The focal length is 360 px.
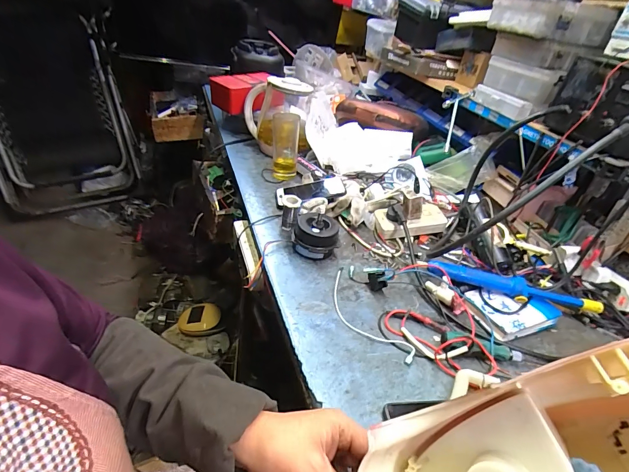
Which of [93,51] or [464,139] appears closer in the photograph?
[464,139]

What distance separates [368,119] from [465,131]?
278 millimetres

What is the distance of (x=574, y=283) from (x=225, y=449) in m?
0.723

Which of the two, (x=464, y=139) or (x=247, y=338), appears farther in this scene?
(x=247, y=338)

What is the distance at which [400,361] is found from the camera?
513mm

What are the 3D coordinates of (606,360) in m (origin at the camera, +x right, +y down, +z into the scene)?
(0.213, 0.090, 0.259)

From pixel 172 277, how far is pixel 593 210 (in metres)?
1.510

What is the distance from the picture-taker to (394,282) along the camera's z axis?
64.7cm

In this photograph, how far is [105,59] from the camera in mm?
1619

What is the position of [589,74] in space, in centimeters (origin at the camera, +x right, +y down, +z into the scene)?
(48.6, -28.5, 62.9)

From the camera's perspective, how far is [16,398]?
0.217 m

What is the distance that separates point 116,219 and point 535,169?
6.253 feet

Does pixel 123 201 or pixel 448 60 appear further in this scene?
pixel 123 201

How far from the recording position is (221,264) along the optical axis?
59.08 inches

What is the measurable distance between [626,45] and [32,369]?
0.937 metres

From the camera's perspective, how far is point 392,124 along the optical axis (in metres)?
1.050

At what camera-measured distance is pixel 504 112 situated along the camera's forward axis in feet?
2.602

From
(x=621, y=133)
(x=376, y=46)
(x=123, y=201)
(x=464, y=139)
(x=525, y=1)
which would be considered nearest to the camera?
(x=621, y=133)

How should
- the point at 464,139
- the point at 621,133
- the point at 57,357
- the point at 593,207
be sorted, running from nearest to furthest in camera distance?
the point at 57,357, the point at 621,133, the point at 593,207, the point at 464,139

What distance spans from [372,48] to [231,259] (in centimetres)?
95.9

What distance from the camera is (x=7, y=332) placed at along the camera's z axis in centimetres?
22.7

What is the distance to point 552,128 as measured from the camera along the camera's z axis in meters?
0.718

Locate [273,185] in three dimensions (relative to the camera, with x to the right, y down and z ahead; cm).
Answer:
(-10.1, -12.6, 88.3)
